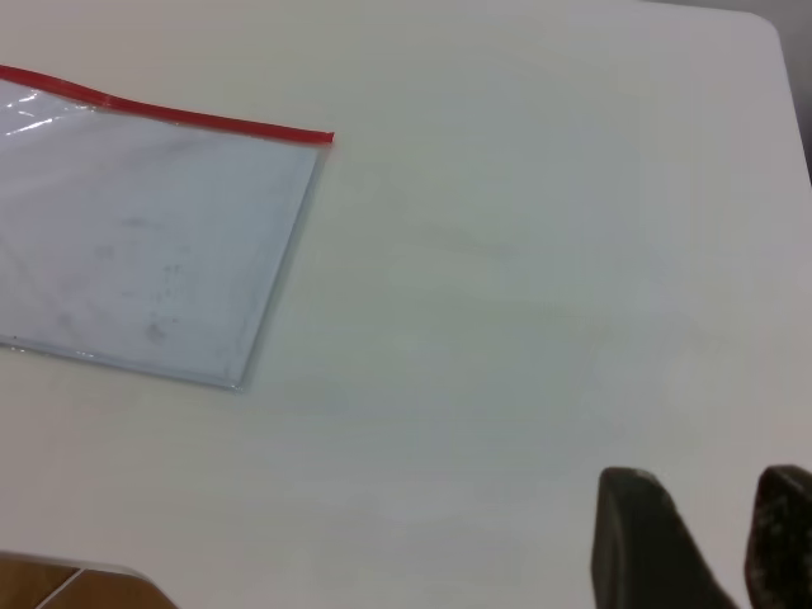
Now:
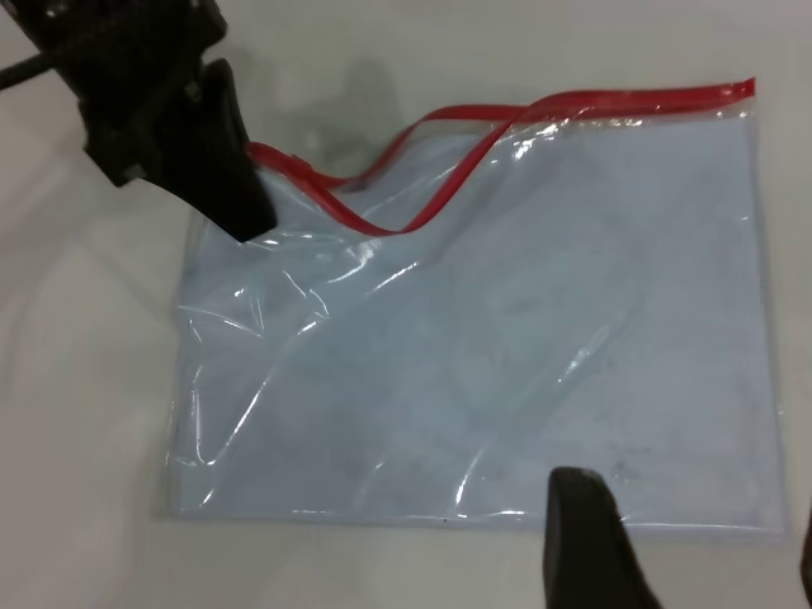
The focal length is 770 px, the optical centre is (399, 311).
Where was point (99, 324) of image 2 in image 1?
out of view
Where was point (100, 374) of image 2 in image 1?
out of view
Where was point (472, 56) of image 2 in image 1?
[241, 92]
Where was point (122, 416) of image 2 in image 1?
out of view
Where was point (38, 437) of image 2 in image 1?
out of view
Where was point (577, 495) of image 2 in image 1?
on the gripper
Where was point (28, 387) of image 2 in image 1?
out of view
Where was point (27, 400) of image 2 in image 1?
out of view
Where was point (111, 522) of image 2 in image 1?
out of view
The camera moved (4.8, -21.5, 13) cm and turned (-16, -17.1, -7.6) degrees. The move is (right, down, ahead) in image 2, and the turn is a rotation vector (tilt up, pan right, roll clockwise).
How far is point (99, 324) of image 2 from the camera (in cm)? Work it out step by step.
Match in image 1: out of view, so can't triangulate
Estimated depth ~ 45.2 cm
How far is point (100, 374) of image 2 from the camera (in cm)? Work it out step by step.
Match in image 1: out of view, so can't triangulate
Estimated depth ~ 44.2 cm
